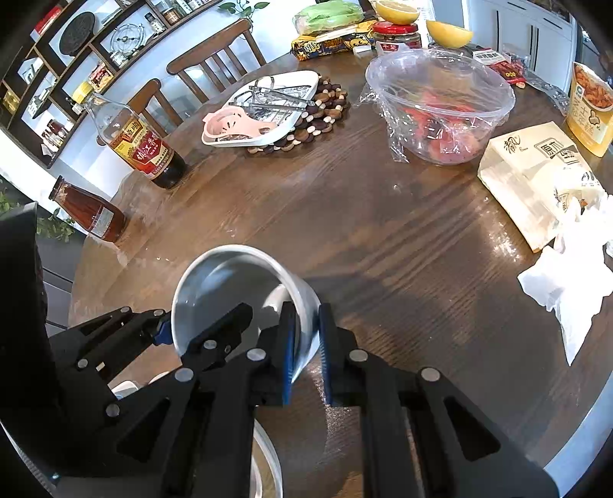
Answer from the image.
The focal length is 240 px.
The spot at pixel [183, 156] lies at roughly 14.5 inches from the camera.
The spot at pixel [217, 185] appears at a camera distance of 11.3 inches.
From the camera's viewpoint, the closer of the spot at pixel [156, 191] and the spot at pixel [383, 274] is the spot at pixel [383, 274].
